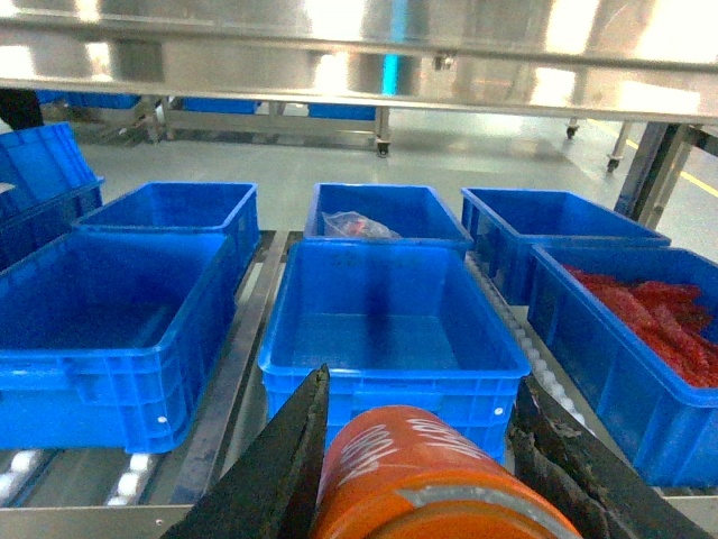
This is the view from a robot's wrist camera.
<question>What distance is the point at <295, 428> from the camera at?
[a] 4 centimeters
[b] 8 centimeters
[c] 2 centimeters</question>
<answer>b</answer>
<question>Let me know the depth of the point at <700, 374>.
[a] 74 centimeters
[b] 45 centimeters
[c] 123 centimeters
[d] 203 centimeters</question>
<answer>a</answer>
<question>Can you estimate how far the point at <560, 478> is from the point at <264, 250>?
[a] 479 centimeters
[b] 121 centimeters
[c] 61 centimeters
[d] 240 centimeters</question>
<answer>b</answer>
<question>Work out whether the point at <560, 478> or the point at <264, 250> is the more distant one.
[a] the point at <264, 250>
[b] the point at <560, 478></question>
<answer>a</answer>
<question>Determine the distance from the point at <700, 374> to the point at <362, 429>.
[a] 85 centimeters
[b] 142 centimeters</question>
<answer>a</answer>
